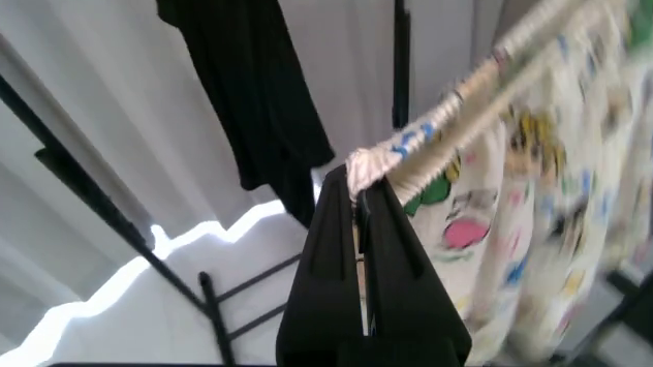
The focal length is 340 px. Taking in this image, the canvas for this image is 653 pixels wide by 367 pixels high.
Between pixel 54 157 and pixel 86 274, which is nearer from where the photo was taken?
pixel 54 157

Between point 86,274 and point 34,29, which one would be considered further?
point 86,274

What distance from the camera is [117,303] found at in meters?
1.123

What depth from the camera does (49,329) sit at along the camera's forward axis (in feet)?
3.553

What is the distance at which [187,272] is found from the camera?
119.4cm

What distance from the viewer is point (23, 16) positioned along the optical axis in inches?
29.83

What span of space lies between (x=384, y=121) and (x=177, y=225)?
0.939 m

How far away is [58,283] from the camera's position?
1.177 m

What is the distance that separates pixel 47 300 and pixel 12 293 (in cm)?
11.0

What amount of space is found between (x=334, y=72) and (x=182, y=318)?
0.970 m

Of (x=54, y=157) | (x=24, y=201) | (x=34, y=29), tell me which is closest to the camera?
(x=54, y=157)

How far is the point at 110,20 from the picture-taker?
827mm

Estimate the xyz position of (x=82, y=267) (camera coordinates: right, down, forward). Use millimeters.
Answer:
(-883, 302, 1200)

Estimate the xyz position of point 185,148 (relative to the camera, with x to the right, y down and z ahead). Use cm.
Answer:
(-47.8, -11.9, 113.5)

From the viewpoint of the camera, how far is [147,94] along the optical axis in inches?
38.55

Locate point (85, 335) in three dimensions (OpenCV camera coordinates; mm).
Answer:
(-774, 487, 1064)

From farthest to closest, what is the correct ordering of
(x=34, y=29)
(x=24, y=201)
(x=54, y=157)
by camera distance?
(x=24, y=201)
(x=34, y=29)
(x=54, y=157)

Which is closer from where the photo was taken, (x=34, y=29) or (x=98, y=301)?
(x=34, y=29)

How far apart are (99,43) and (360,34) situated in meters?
0.766

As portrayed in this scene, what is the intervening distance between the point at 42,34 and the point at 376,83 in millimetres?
1005

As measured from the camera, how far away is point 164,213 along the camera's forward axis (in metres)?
1.261

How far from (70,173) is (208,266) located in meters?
0.708

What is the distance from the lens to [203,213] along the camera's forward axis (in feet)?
4.358
